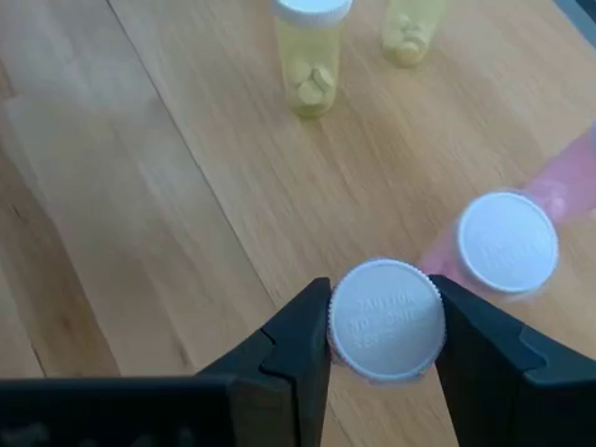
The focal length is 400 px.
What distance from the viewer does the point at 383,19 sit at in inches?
7.50

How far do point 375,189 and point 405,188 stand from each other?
1.3cm

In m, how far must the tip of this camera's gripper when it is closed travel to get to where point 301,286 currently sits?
0.054

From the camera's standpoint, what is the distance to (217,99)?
181mm

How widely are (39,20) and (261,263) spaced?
1.168ft

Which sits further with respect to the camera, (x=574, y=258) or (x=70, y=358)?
(x=70, y=358)

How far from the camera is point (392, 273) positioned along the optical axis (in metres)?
0.092

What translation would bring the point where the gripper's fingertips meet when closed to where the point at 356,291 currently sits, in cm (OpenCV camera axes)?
(-1.0, -0.4, -1.6)

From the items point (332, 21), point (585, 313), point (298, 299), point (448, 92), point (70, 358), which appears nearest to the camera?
point (298, 299)

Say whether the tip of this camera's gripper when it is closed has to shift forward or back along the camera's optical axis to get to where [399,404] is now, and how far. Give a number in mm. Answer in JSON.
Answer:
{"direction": "forward", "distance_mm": 35}

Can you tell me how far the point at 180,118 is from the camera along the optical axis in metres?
0.179

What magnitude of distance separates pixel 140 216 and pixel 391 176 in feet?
0.726

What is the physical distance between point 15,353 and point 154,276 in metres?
0.101

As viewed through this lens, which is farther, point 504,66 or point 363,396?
point 504,66

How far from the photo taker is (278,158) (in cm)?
17.1

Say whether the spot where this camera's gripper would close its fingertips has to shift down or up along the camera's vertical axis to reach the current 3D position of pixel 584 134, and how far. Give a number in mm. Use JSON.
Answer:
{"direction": "up", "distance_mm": 47}

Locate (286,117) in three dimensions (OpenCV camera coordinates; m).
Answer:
(-0.005, -0.046, 0.177)

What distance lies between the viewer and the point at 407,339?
8.6 centimetres

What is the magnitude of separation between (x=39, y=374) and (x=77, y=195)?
0.422 feet

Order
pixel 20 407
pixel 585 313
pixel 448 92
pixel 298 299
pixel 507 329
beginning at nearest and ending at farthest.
pixel 20 407 → pixel 507 329 → pixel 298 299 → pixel 585 313 → pixel 448 92

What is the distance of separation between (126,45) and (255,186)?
27.5 centimetres

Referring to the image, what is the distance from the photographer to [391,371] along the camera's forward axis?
0.277ft

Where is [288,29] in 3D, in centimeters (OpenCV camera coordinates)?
(-0.3, -6.4, 13.5)

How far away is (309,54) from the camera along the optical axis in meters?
0.147

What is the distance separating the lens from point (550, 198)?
14.1 cm

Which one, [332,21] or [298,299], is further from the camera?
[332,21]

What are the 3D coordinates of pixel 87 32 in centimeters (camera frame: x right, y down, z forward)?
(-18.0, -16.5, 37.1)
